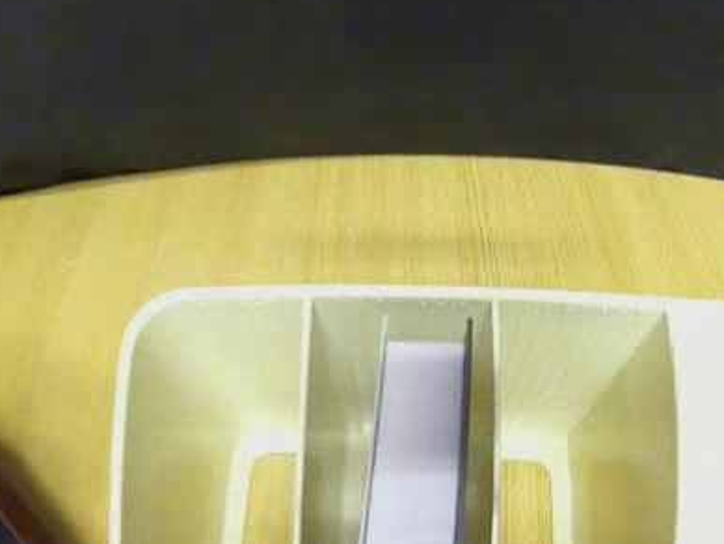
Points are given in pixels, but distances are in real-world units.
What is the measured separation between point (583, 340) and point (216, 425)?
0.225 meters

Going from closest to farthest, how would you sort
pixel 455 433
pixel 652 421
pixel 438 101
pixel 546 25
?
pixel 455 433, pixel 652 421, pixel 546 25, pixel 438 101

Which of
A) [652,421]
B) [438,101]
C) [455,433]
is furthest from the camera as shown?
[438,101]

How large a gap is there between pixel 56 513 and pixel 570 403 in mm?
386

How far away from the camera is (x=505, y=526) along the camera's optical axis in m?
0.366

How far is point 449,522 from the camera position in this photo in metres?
0.169

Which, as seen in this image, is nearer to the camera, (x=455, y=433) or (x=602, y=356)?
(x=455, y=433)

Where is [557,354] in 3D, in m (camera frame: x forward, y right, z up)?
(0.300, 0.101, -0.045)

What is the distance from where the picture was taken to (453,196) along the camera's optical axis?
0.553 meters

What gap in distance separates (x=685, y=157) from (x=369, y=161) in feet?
0.981

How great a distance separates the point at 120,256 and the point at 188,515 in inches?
12.67

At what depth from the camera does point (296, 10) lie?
1.202ft

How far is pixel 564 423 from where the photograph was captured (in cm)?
37.2

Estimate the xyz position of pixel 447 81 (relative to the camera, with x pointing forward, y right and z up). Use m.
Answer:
(0.435, 0.064, 0.167)

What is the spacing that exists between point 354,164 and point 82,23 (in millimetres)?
301

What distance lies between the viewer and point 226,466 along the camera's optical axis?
0.378m

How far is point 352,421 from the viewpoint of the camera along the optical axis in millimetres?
363

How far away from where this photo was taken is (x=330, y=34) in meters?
0.391

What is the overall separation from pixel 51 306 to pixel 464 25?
444 millimetres

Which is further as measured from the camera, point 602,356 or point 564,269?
point 564,269

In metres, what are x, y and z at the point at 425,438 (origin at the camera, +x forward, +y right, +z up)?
(0.188, 0.021, -0.060)

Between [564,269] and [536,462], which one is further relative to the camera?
[564,269]

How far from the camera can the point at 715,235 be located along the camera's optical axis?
51.6 cm
